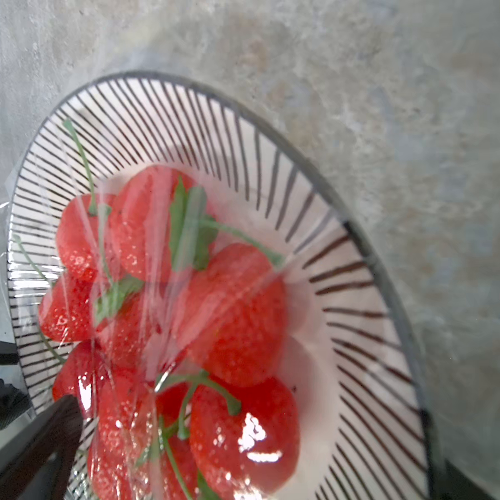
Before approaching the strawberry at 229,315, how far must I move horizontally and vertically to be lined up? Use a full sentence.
The horizontal and vertical correction to target the strawberry at 229,315 is 1 mm to the right and 32 mm up.
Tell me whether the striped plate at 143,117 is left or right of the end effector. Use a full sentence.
To line up with the striped plate at 143,117, the gripper must shift left.
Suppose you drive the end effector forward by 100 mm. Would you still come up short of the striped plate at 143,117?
no
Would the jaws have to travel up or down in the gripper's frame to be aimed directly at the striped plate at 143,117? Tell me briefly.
You'd move up.
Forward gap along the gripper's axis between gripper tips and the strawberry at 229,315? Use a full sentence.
The axial distance from the jaws to the strawberry at 229,315 is 7 mm.
